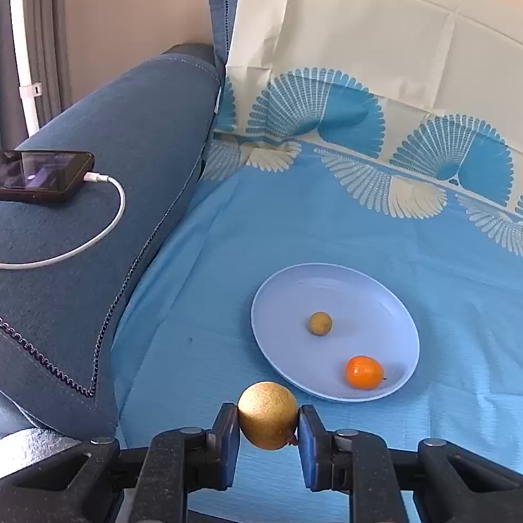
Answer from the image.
Pulling the plate located at (373, 324) to centre it in the picture: is the trailing edge its left or right side?
Right

Which of the tan fruit located at (268, 405) or the orange located at (364, 371) would a ball rolled straight from the camera at constant speed hit first, if aimed at each in turn?
The tan fruit

If a cloth is pulled across the picture starting from the left edge, which gets covered first: the tan fruit located at (268, 405) or the orange located at (364, 371)?
The tan fruit

The gripper is over the tan fruit located at (268, 405) and must go to the orange located at (364, 371). Which way across the image should it move, right or left?
Right

